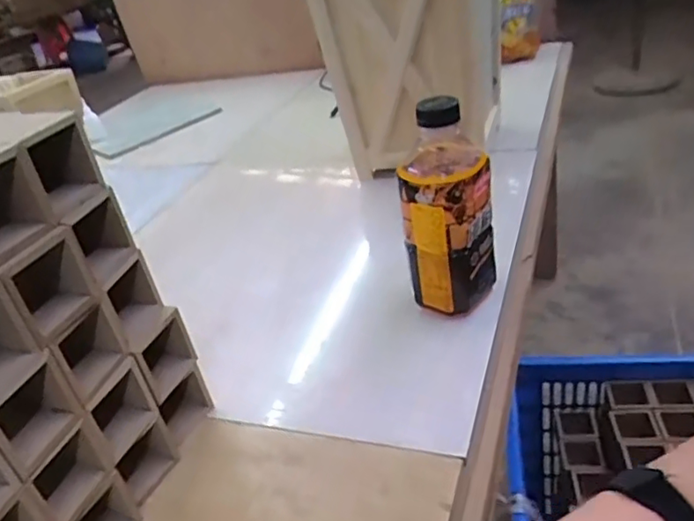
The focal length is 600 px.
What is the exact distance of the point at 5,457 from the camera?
1.199ft

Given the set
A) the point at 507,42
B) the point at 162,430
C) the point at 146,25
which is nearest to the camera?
the point at 162,430

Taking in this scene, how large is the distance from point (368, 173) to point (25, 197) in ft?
2.070

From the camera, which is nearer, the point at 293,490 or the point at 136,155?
the point at 293,490

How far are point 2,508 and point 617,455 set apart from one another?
77.2 cm

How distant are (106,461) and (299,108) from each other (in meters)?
0.943

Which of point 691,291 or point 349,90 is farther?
point 691,291

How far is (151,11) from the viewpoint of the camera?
156.4 centimetres

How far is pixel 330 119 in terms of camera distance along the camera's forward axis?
1.175 meters

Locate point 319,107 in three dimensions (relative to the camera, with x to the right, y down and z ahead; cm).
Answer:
(-5.7, -31.7, 123.5)

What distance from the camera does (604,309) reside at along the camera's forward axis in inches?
64.46

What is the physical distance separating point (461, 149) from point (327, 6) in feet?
1.145

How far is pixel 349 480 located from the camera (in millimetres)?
480

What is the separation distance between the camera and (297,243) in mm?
825

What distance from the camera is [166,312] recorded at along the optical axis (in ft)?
1.698

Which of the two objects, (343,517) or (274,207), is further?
(274,207)

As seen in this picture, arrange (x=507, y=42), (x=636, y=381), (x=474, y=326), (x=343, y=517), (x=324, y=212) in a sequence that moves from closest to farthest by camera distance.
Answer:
(x=343, y=517) < (x=474, y=326) < (x=324, y=212) < (x=636, y=381) < (x=507, y=42)

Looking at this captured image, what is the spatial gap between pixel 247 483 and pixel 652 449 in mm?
615

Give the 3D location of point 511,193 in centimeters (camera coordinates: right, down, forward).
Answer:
(30.0, -12.2, 109.0)

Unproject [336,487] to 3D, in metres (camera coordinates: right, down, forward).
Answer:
(-0.008, 0.182, 0.476)

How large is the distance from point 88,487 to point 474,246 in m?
0.399

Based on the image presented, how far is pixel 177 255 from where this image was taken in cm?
84.7

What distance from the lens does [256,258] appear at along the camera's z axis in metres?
0.827
